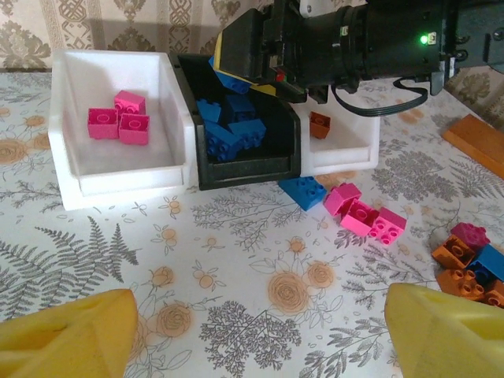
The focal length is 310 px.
Input: After swapping the blue brick at column 305, row 190 with the orange brick at column 453, row 255, is the blue brick at column 305, row 190 on the right or left side of the orange brick at column 453, row 255, as seen by the camera?
Output: right
Input: Which sideways error, right or left from the camera's view, does the gripper have when the orange brick at column 453, row 255 is the reference?
Output: left
Input: Cropping away the upper part of the picture bit by bit, which of the orange brick at column 453, row 255 or the blue brick at column 305, row 190 is the last to remain?
Output: the orange brick
Input: Want the white container at column 95, row 79 closer to the image centre? Push it from which side, left or right?
Output: left
